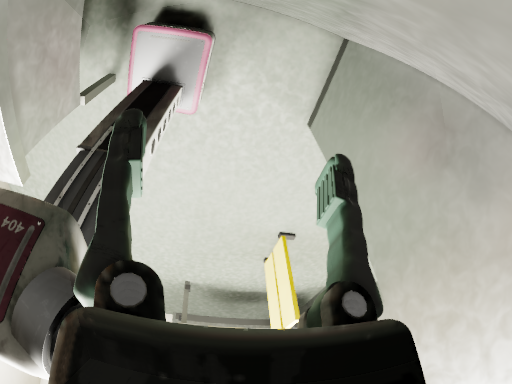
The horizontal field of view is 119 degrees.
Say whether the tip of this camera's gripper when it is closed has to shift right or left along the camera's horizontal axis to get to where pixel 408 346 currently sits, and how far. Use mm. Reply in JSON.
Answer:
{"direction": "right", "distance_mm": 49}

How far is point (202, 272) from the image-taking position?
2.650 m

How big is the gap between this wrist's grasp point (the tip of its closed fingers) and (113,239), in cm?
8.6

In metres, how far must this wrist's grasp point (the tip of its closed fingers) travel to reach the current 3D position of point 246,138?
1.471

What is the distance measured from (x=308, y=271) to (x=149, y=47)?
2.714 m

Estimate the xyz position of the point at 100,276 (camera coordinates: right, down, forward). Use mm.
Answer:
(-39, 21, 50)

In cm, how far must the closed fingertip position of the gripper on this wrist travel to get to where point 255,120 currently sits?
141.6

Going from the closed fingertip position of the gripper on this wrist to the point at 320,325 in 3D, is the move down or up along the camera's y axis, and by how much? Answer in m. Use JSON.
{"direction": "down", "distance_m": 0.065}

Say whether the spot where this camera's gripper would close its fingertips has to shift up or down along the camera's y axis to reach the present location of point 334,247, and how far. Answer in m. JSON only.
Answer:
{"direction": "down", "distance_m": 0.046}

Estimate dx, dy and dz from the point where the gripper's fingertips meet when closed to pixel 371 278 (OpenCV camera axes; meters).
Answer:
(0.052, 0.054, -0.055)

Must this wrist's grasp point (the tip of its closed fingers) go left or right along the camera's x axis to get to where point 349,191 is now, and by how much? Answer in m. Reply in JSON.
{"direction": "right", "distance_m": 0.057}

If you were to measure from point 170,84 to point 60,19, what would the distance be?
1.990 ft

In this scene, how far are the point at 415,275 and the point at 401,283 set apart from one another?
5.9 cm

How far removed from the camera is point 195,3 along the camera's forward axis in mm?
983

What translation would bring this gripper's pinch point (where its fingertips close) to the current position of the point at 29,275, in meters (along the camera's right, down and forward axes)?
(-0.224, 0.109, 0.032)

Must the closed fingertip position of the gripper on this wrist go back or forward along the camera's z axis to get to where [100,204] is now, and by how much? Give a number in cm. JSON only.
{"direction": "back", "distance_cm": 6.5}

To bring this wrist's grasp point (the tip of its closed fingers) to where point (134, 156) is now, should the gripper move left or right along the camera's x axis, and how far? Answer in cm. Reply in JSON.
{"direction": "left", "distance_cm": 3.8}

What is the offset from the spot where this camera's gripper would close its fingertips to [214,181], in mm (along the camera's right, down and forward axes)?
(-295, -54, 1654)

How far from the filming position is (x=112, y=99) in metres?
1.284

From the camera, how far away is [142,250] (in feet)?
7.625
